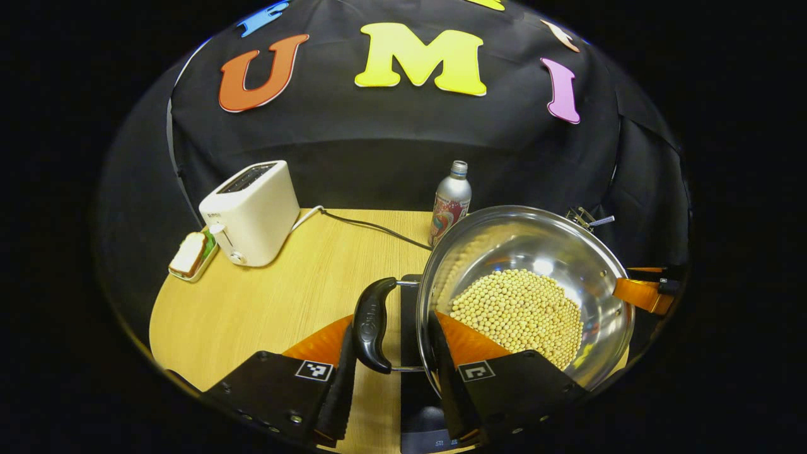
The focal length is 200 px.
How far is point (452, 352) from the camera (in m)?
0.086
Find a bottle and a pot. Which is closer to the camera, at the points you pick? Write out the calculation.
Bottle: at (452, 196), depth ≈ 30.1 cm
Pot: at (511, 237), depth ≈ 21.3 cm
Compare the depths: 21.3 < 30.1
Answer: pot
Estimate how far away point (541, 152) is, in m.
0.485
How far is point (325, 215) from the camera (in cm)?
45.1
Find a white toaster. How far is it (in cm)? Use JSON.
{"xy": [250, 209], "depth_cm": 25.3}
